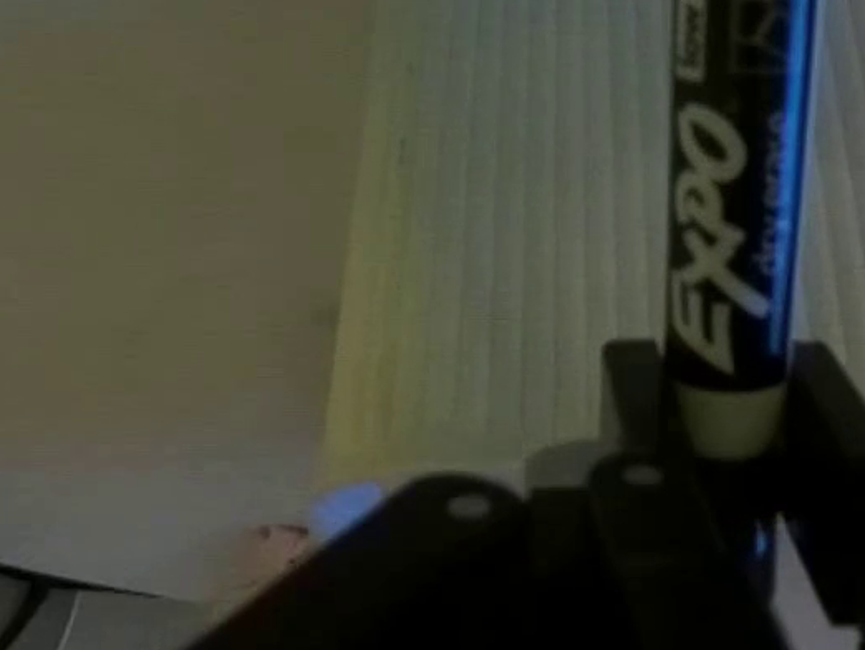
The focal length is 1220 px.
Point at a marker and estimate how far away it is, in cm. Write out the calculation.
Location: (744, 62)
Edges: (670, 63), (812, 71)
Apparent span = sqrt((812 - 670)^2 + (71 - 63)^2) = 142 px
Real span ≈ 1.6 cm
Depth = focal length * real span / apparent span = 1220 * 1.6 / 142 = 13.7 cm
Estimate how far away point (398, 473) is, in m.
0.214
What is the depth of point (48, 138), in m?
0.411
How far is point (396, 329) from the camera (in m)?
0.234
